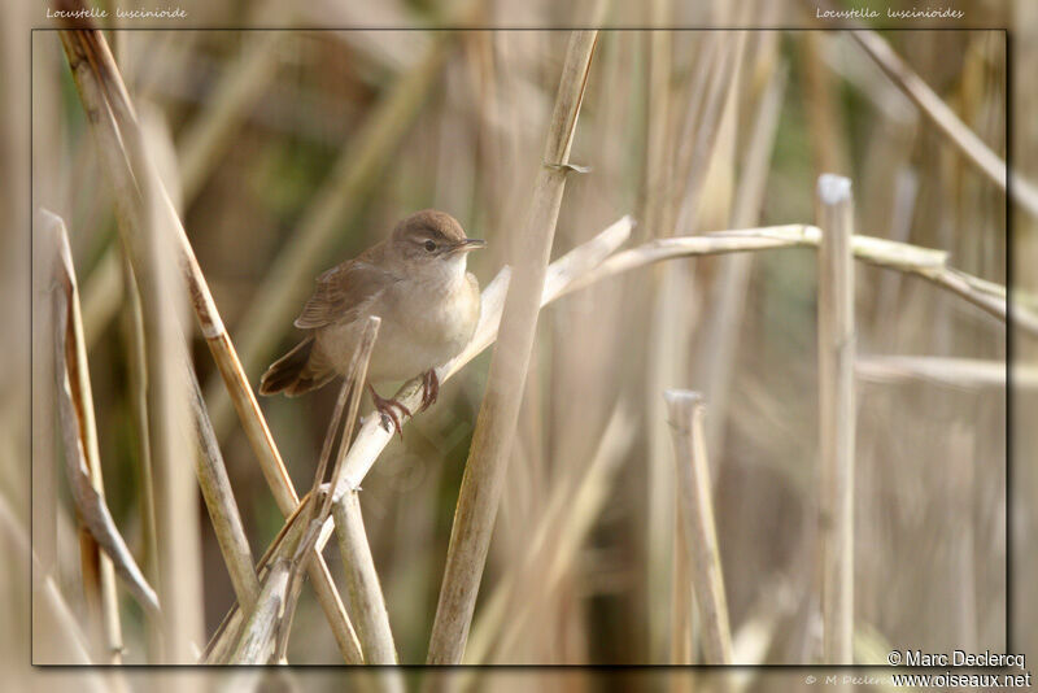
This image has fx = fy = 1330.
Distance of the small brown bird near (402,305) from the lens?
It's 25.9 inches away.
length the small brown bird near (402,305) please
5.1 inches end to end.
